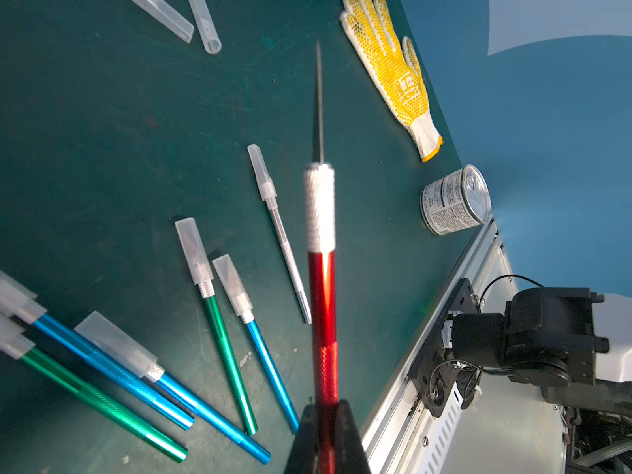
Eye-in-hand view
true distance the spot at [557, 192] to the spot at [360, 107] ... 0.390 m
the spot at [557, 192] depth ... 0.443 m
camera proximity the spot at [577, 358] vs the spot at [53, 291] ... The spot at [53, 291]
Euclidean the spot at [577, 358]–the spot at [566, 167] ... 0.331 m
